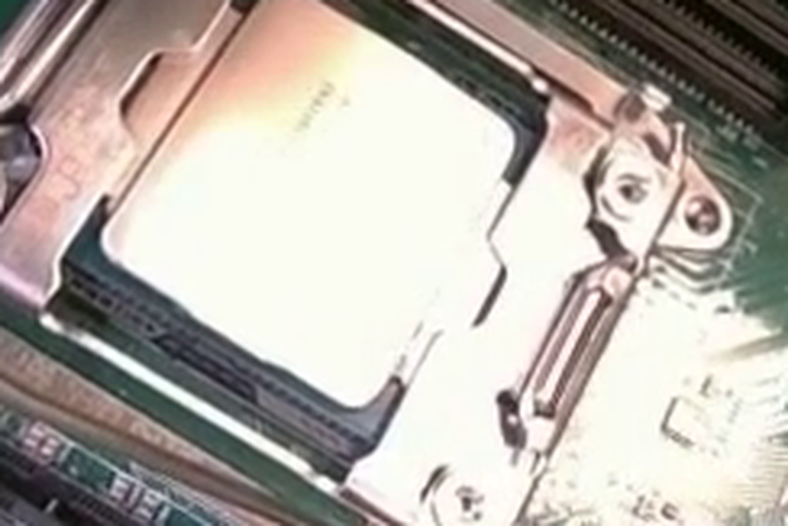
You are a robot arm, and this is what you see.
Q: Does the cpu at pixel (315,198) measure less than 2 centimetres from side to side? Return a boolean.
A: false
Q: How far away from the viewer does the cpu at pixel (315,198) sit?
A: 15.5 centimetres
